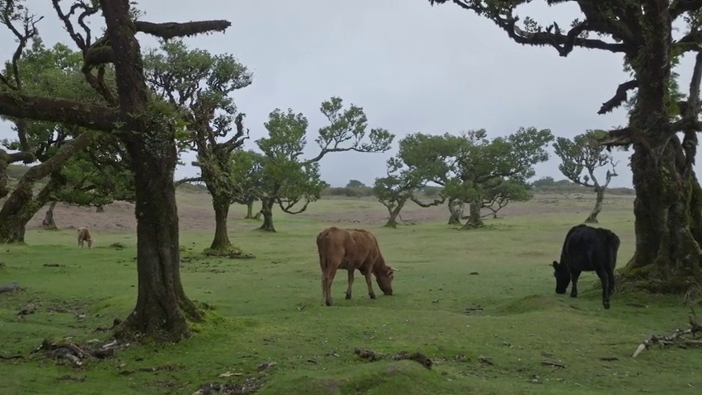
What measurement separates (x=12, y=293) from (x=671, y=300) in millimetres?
15256

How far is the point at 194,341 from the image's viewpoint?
9.32m

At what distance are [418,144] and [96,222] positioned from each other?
29149 millimetres

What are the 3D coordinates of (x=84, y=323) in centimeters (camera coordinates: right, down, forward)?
(-492, 233, 1152)

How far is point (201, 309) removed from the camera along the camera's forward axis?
1051cm

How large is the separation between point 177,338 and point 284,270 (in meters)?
12.5

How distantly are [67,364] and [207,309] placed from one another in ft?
10.4

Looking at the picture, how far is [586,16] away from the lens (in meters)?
17.1

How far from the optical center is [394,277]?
19775 mm

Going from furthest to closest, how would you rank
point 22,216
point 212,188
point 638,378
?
point 212,188 → point 22,216 → point 638,378

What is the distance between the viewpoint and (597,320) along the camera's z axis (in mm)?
12313

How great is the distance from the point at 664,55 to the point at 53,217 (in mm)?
45591

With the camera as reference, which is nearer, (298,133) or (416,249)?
(416,249)

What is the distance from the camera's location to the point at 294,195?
45.0 metres

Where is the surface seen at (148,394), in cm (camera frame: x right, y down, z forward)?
(-231, 225, 720)

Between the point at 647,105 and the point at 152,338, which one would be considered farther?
the point at 647,105

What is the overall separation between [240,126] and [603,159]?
38.3 metres

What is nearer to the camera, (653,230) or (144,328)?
(144,328)

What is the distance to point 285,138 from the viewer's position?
45035 millimetres

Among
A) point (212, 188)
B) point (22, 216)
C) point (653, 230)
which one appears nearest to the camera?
point (22, 216)

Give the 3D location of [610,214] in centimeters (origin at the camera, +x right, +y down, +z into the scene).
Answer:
(2452, 163, 6434)

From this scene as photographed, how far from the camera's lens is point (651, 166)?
638 inches

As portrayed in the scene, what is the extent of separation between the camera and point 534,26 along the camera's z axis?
17590 mm
